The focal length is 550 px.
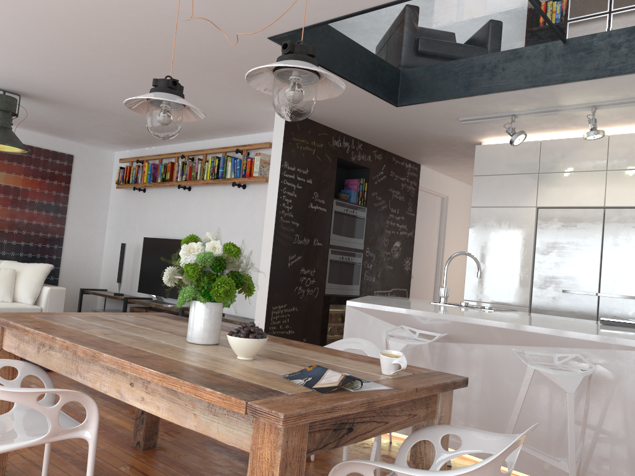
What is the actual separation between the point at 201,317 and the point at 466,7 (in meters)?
2.61

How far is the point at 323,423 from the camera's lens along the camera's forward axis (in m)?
1.44

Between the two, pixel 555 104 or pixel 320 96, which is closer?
pixel 320 96

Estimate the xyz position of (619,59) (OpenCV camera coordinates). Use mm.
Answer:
(1944, -1153, 3544)

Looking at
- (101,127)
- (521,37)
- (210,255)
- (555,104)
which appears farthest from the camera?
(101,127)

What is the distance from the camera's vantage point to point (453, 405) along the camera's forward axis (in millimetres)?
3394

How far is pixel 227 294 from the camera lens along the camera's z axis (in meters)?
2.12

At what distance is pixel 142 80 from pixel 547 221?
3.73 meters

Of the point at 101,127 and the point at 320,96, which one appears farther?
the point at 101,127

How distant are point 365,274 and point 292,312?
121 cm

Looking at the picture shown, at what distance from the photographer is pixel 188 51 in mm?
3864

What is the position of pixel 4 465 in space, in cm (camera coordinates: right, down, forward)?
(-140, 102, 246)

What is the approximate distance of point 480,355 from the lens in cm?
330

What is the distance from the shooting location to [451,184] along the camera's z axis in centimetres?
759

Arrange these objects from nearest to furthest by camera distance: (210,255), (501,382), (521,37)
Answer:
1. (210,255)
2. (501,382)
3. (521,37)

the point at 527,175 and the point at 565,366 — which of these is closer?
the point at 565,366

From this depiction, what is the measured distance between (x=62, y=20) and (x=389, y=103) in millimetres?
2481

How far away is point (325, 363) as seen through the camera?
199 cm

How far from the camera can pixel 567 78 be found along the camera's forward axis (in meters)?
3.74

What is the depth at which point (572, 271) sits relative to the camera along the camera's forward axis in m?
4.75

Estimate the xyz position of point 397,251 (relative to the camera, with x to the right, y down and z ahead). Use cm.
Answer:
(96, 17, 658)

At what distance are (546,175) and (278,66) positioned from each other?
381 centimetres

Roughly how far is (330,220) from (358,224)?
47 cm
